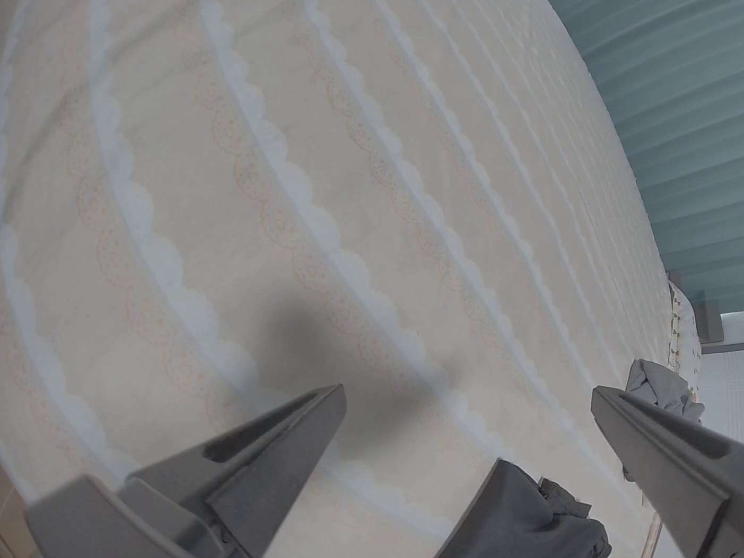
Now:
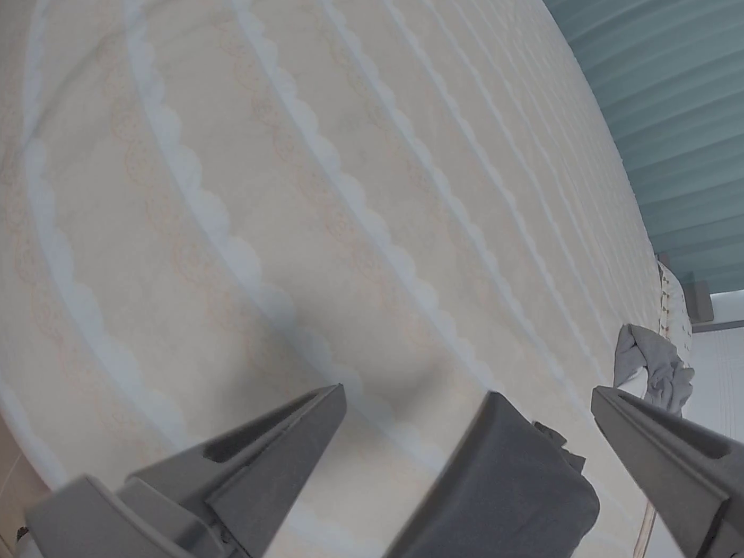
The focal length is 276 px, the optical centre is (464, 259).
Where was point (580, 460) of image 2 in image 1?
[586, 507]
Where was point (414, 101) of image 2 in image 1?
[425, 148]
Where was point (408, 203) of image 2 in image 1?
[417, 275]
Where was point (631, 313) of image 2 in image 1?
[643, 346]
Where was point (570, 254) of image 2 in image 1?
[586, 297]
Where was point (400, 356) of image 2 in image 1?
[409, 442]
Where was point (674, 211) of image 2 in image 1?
[687, 229]
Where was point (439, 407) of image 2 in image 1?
[448, 483]
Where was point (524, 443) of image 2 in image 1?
[531, 503]
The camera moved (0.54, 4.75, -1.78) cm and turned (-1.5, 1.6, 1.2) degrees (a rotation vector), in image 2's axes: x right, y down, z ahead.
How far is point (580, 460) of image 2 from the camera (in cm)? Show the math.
Same point in image 1: (586, 507)
Lens distortion: too large to triangulate
Depth ~ 28.6 cm
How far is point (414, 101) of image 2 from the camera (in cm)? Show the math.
Same point in image 1: (425, 148)
Lens distortion: too large to triangulate
Depth ~ 22.0 cm
